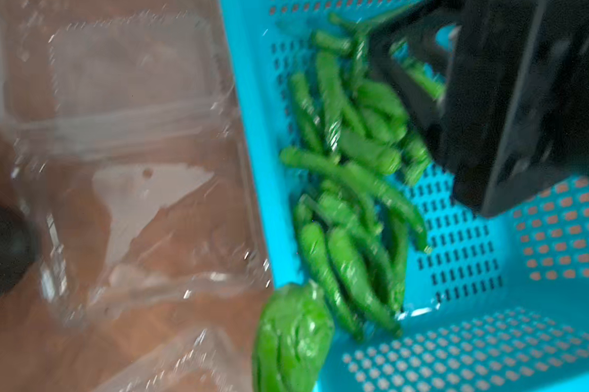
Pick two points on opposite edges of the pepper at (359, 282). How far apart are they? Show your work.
Physical span ≈ 8.8 cm
Endpoints: (330, 230), (386, 330)
Span in the image = sqrt((386 - 330)^2 + (330 - 230)^2) = 115 px
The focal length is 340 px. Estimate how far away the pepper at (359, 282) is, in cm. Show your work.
Distance = focal length * physical span / span in the image = 340 * 8.8 / 115 = 26.0 cm
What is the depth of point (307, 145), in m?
0.301
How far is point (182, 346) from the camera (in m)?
0.273
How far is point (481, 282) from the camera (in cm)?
31.3
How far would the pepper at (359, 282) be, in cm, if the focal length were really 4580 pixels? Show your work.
Distance = focal length * physical span / span in the image = 4580 * 8.8 / 115 = 350.5 cm
